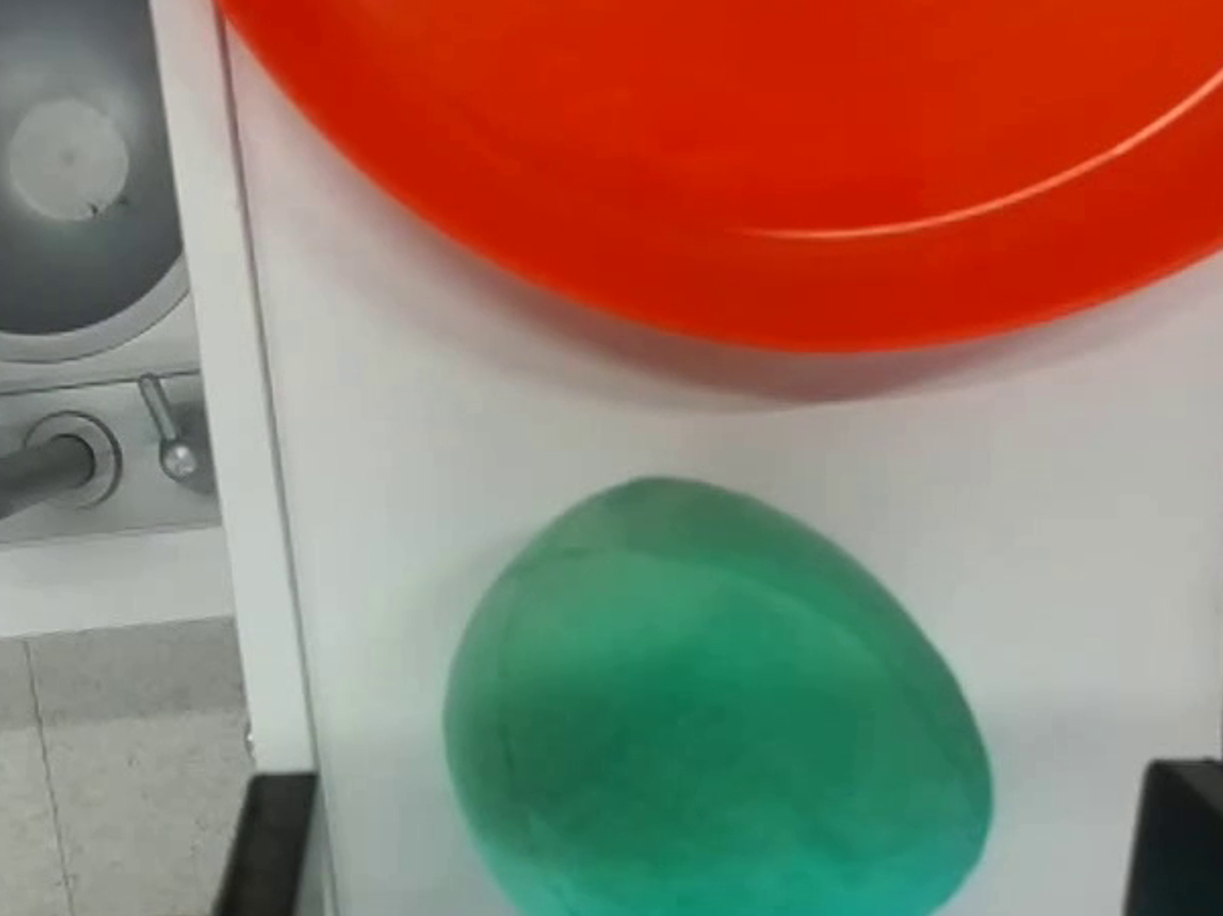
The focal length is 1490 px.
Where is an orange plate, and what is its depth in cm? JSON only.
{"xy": [814, 139], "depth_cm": 19.5}
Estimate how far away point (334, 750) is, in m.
0.222
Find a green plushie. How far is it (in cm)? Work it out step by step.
Position in the image: (715, 739)
Opposite edges: (516, 905), (891, 596)
Apparent size = sqrt((891 - 516)**2 + (905 - 596)**2) = 486 px
Physical size ~ 5.7 cm
Distance from the camera = focal length * physical size / apparent size = 1490 * 5.7 / 486 = 17.5 cm
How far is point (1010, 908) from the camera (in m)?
0.221
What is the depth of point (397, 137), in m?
0.185
